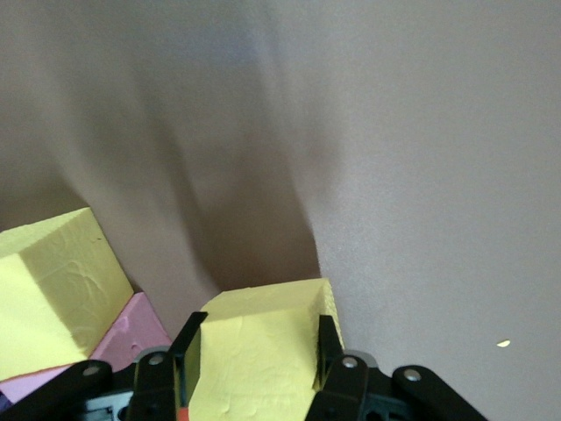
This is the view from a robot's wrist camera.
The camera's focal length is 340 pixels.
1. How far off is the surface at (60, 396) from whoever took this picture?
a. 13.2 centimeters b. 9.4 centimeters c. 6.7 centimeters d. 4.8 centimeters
b. 9.4 centimeters
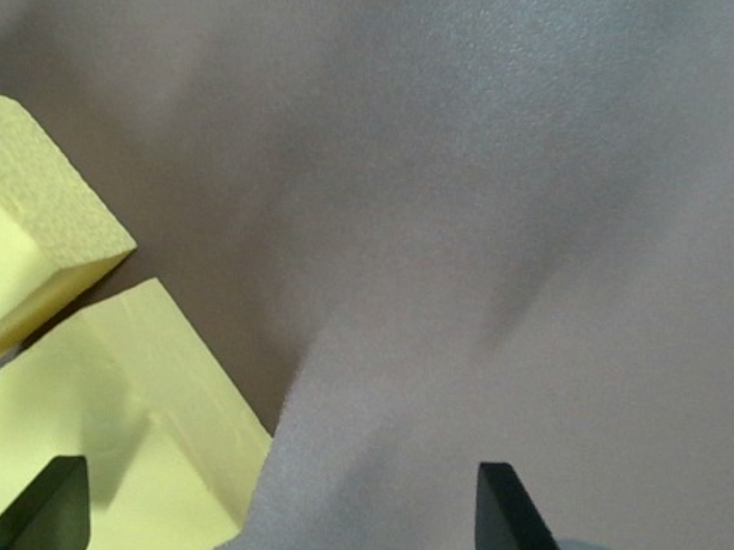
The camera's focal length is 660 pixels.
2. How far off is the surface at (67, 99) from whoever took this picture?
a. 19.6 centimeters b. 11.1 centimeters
a. 19.6 centimeters
